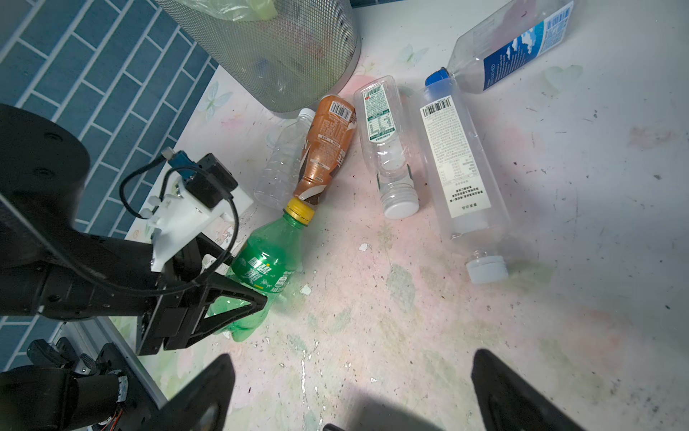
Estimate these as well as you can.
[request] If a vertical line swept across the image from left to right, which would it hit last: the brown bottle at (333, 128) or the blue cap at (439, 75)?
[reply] the blue cap
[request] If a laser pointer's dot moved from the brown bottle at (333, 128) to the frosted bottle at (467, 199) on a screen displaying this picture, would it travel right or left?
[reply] right
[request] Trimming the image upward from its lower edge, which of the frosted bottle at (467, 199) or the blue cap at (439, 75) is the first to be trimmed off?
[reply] the frosted bottle
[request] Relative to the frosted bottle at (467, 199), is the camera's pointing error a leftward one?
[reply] yes
